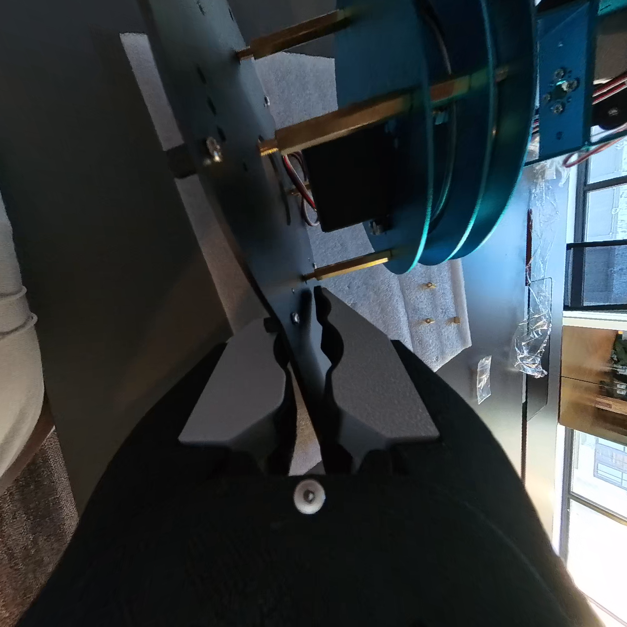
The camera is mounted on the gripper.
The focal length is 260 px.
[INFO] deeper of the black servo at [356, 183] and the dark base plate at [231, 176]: the black servo
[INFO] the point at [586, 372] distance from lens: 2420 millimeters
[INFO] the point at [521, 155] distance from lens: 85 millimeters
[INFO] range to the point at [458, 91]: 81 millimeters
